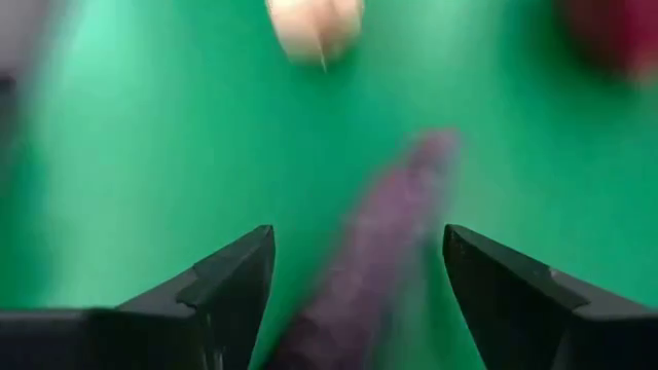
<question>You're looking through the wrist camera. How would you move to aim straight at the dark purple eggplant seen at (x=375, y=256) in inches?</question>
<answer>0.3 inches right, then 0.4 inches down</answer>
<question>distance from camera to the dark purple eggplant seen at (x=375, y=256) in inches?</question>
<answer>4.7 inches</answer>
